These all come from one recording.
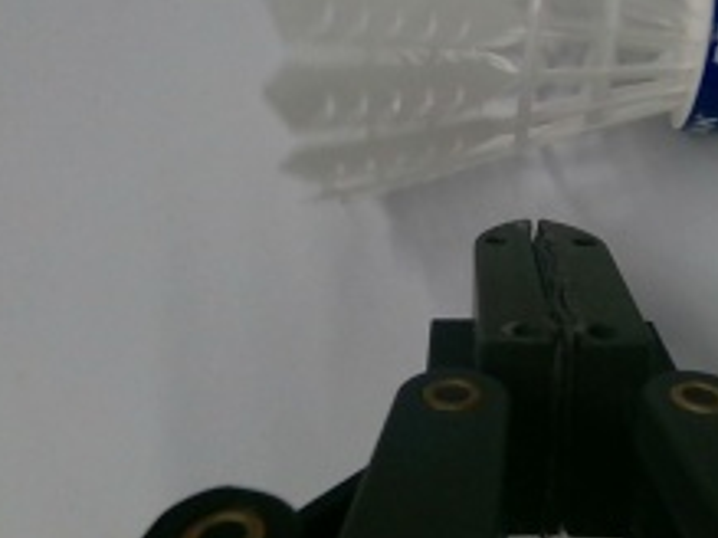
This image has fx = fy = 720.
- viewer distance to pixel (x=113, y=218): 0.161m.
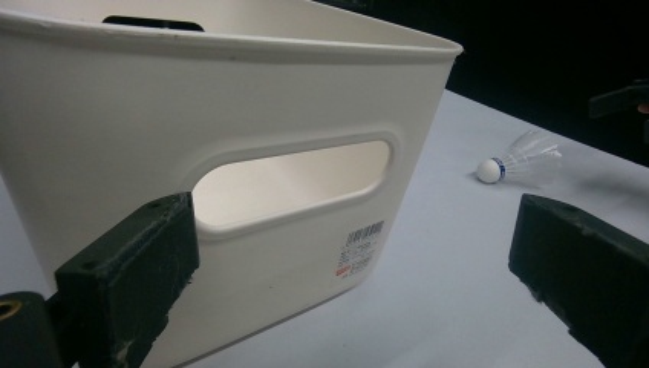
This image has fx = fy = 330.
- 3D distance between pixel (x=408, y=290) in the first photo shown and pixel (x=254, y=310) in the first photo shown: 0.031m.
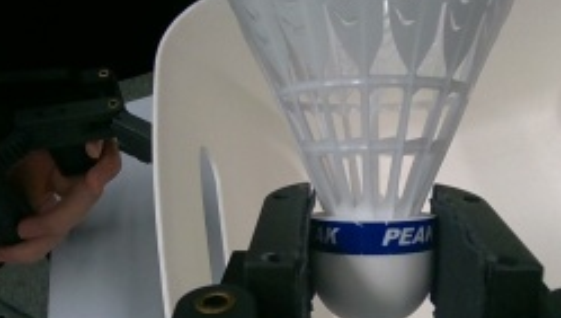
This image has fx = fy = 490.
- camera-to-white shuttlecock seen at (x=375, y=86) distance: 0.078m.
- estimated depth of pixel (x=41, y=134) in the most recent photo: 0.241m.
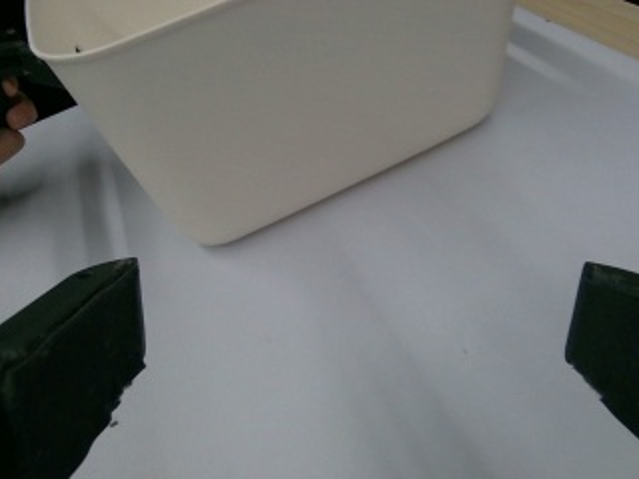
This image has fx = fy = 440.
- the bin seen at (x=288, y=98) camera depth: 0.221m.
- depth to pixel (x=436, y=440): 0.197m.
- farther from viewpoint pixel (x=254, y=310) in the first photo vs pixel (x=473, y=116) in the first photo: Pixel (x=254, y=310) in the first photo.
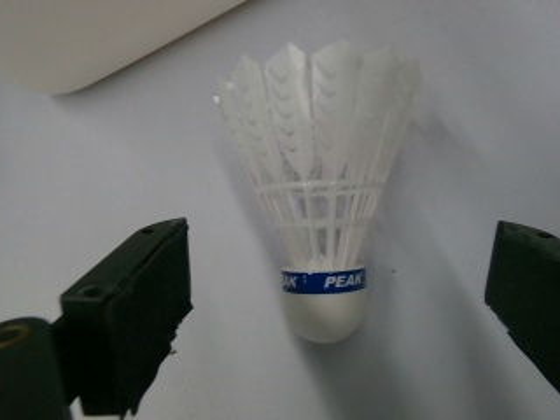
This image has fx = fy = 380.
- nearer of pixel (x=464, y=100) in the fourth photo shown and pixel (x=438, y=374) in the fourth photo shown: Pixel (x=438, y=374) in the fourth photo shown.
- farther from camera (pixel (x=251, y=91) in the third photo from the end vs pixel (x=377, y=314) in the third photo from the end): Pixel (x=251, y=91) in the third photo from the end.
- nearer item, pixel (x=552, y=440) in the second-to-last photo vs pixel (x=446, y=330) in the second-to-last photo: Pixel (x=552, y=440) in the second-to-last photo.
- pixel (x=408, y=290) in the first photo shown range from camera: 0.128m.
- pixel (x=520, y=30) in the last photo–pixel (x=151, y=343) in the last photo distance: 0.167m.
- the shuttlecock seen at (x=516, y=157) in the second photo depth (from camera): 0.377m.
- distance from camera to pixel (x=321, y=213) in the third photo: 0.094m.
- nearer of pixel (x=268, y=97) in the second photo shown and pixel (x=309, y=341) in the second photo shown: Pixel (x=268, y=97) in the second photo shown.
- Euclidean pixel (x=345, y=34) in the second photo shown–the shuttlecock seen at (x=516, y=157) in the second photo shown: 0.263m.
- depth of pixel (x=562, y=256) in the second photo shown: 0.073m.
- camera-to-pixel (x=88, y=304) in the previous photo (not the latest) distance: 0.070m.
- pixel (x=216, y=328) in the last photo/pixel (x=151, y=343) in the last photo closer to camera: Pixel (x=151, y=343) in the last photo.
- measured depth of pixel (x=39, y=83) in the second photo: 0.082m.
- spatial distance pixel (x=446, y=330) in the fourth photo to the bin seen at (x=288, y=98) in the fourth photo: 0.145m.
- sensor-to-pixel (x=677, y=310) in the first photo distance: 0.107m.
